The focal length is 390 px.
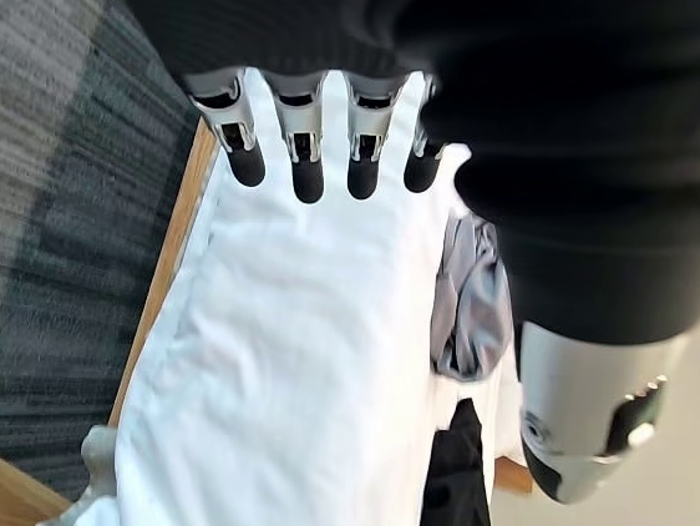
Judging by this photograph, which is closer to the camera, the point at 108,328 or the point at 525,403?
the point at 525,403

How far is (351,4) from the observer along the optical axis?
60 millimetres

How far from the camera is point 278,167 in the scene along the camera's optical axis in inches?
16.66

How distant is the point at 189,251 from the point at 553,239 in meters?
0.441

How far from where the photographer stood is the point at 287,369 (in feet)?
1.159

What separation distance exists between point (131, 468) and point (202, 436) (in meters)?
0.075

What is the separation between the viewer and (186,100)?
31.64 inches

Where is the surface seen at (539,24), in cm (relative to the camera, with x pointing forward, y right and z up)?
(4.8, 2.3, 2.9)

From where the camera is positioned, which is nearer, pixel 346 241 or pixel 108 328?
pixel 346 241

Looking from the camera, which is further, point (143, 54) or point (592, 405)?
point (143, 54)

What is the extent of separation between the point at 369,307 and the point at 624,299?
30.1 centimetres

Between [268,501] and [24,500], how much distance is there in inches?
14.57

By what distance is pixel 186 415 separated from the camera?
1.190 feet

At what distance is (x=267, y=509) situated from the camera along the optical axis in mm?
324

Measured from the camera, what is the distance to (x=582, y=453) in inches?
3.25

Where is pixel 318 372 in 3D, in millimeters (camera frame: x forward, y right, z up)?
(348, -29, -99)

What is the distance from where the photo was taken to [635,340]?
64mm

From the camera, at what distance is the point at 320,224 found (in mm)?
390

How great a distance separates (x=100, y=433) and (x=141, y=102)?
1.861ft

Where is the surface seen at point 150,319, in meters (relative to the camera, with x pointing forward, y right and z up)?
(0.476, -0.240, -0.069)

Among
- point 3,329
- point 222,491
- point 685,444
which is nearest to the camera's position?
point 222,491

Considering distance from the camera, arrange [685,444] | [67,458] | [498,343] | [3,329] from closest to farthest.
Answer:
1. [498,343]
2. [3,329]
3. [67,458]
4. [685,444]

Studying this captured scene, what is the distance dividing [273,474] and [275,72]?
0.335 meters
